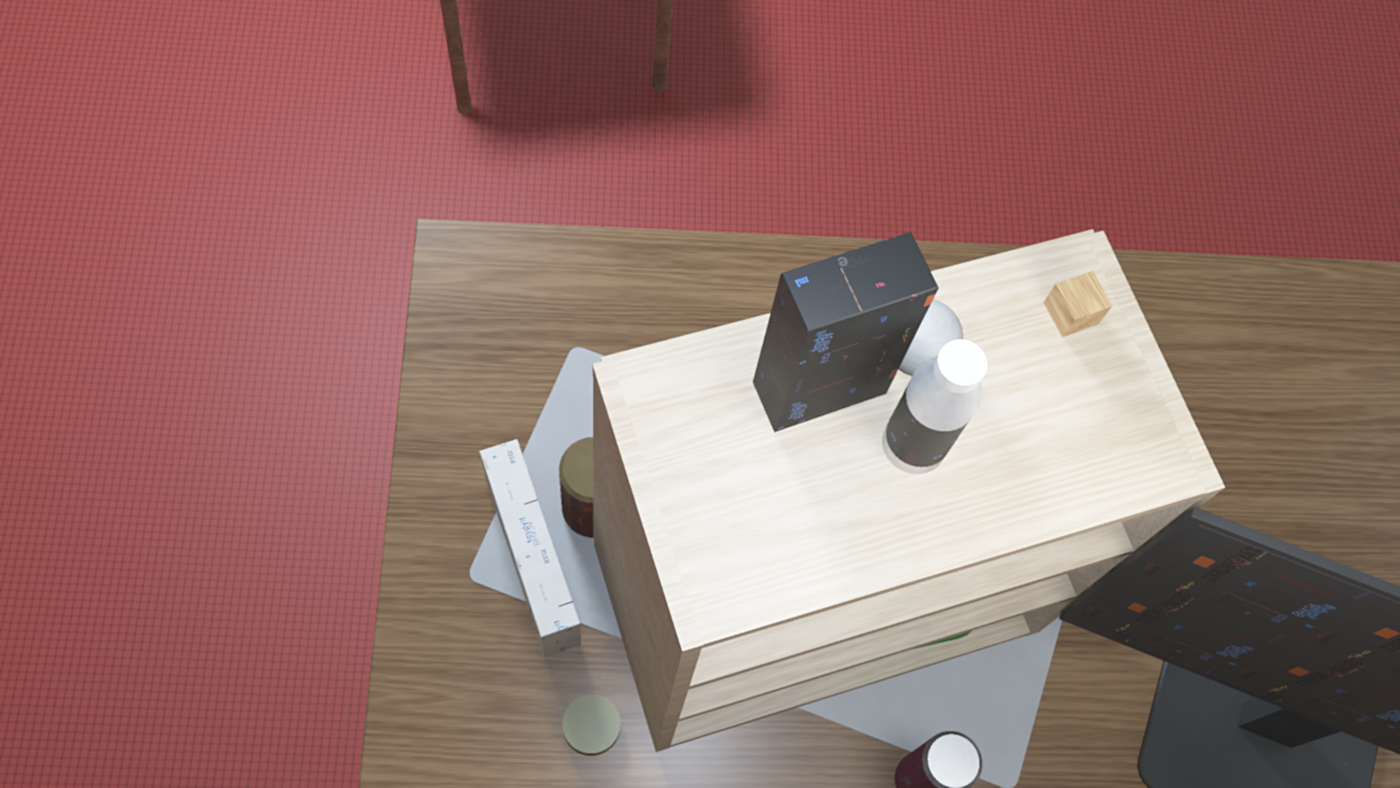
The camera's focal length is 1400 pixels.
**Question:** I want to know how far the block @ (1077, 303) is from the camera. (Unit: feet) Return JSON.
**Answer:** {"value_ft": 3.3}

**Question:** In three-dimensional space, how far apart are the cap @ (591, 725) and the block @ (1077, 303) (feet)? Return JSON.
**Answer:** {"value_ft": 2.0}

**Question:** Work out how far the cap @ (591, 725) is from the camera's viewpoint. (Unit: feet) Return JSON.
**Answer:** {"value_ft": 4.4}

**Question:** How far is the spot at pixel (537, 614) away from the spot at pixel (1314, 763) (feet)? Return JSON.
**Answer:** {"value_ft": 2.5}

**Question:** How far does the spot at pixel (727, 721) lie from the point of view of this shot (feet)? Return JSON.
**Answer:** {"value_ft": 4.4}

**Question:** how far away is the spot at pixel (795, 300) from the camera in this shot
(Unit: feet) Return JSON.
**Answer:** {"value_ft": 2.7}

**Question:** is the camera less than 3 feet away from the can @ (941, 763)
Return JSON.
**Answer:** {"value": false}

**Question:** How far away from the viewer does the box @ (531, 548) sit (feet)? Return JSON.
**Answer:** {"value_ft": 4.3}

